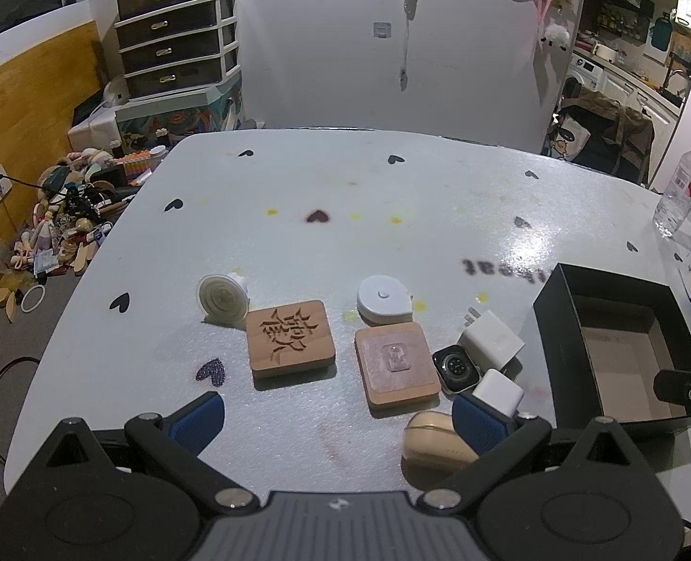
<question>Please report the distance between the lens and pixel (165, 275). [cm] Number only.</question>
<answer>37.5</answer>
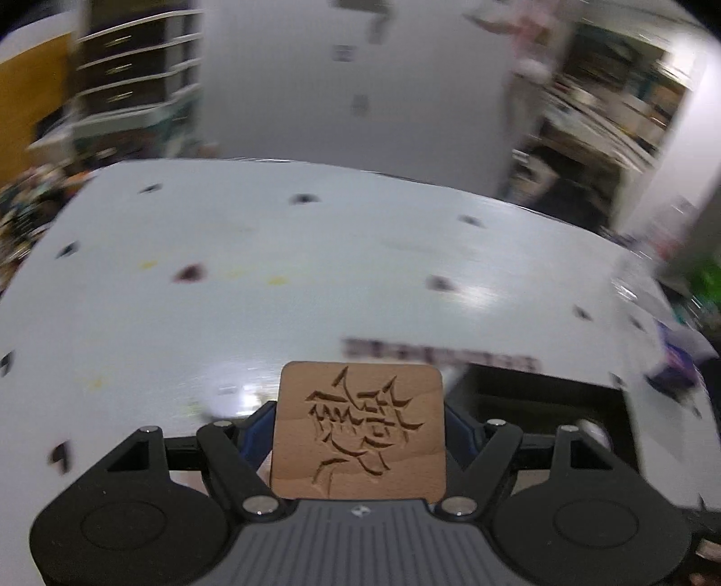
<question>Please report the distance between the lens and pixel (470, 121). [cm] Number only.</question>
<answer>92.1</answer>
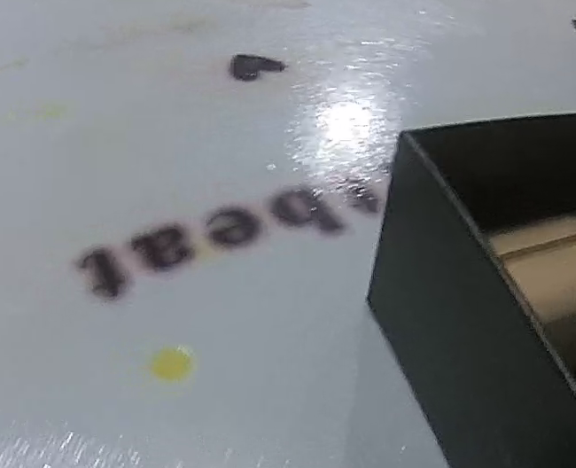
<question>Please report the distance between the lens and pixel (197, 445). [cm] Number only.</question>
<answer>17.5</answer>
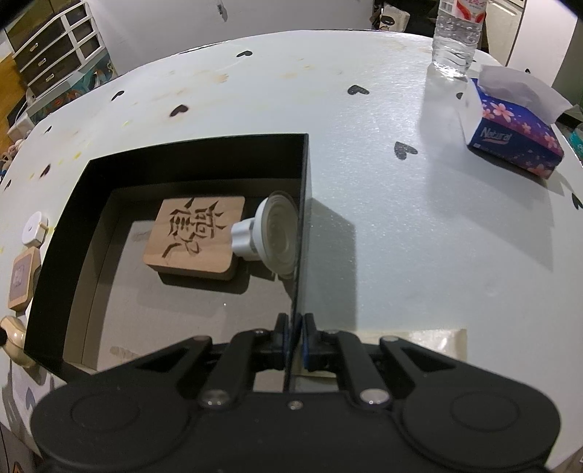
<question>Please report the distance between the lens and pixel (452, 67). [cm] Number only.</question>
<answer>29.1</answer>
